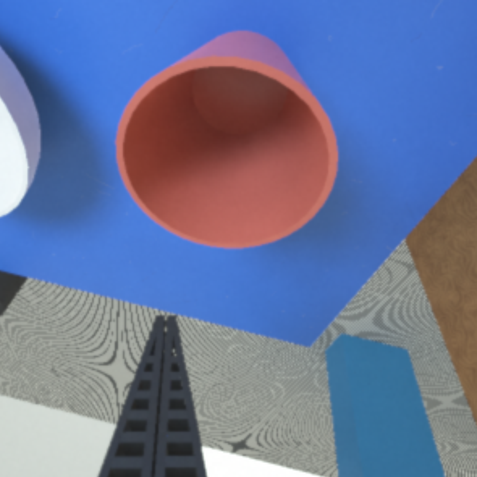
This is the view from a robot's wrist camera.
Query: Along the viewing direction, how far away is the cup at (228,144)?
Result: 209 mm
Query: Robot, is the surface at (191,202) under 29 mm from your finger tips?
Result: no
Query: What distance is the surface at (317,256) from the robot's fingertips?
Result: 193 mm
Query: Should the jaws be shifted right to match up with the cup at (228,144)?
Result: yes
